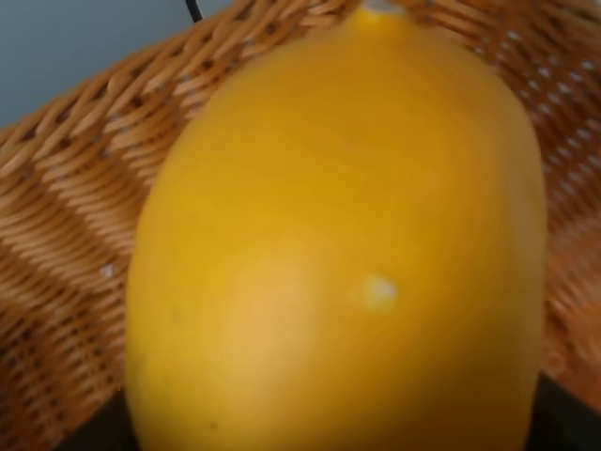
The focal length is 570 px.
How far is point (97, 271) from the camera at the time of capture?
220 mm

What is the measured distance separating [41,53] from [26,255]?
0.135 meters

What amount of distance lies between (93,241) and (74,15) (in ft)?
0.480

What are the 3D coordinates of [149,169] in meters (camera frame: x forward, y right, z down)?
(0.192, -0.050, -0.018)

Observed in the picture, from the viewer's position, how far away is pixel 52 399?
8.81 inches

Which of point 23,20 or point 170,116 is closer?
point 170,116

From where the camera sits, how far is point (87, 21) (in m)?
0.292

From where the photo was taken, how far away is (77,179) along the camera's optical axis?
7.20 inches

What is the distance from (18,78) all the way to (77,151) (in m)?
0.139

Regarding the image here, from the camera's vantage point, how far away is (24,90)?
28.2cm

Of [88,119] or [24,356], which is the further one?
[24,356]

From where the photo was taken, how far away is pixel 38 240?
195 mm

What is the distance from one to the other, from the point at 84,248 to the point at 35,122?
0.179ft

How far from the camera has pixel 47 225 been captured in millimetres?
192

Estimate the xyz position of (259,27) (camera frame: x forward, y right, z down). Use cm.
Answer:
(17.2, -1.2, -5.8)

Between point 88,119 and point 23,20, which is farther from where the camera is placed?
point 23,20

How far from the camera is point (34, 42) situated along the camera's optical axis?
11.35 inches

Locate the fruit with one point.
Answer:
(338, 264)
